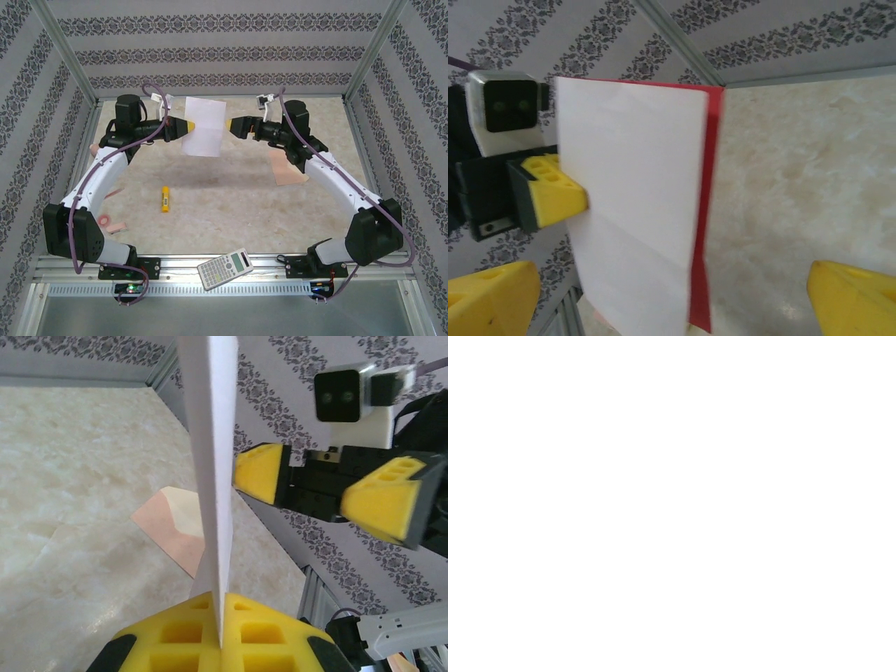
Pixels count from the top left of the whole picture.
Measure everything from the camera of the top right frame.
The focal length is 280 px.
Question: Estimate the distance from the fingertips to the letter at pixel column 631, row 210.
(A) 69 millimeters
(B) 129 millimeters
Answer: A

